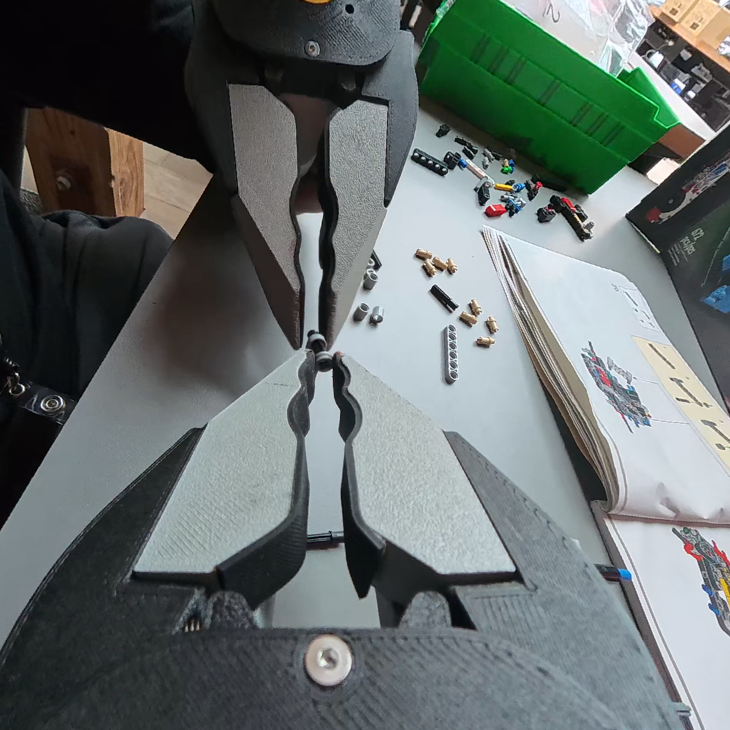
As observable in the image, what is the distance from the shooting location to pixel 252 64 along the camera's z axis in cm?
15.5

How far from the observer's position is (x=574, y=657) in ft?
0.178

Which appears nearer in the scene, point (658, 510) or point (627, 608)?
point (627, 608)

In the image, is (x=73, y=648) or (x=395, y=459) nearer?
(x=73, y=648)

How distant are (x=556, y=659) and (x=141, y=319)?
193 mm

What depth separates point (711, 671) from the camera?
0.209 metres

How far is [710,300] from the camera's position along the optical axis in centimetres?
46.8

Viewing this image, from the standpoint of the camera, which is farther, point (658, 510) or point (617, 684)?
point (658, 510)

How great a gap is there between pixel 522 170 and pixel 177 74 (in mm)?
415

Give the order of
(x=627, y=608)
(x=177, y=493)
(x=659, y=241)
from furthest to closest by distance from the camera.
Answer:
(x=659, y=241), (x=627, y=608), (x=177, y=493)

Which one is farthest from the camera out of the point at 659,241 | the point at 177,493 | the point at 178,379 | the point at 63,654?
the point at 659,241

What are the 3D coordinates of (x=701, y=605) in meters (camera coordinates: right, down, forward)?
(0.189, 0.138, 0.232)

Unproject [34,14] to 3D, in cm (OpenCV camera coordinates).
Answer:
(-18.5, -19.3, 21.3)

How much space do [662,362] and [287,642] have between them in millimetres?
435

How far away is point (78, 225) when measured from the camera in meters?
0.328

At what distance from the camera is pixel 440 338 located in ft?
0.886

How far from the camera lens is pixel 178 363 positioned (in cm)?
17.4

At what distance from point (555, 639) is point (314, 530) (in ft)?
0.391

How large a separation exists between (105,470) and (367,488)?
4.57 inches

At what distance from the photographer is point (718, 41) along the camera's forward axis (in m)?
2.489

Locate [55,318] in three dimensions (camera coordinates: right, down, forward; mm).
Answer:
(-181, -26, 210)

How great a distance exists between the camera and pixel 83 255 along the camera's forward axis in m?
0.298

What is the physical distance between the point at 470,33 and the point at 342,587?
55.1cm
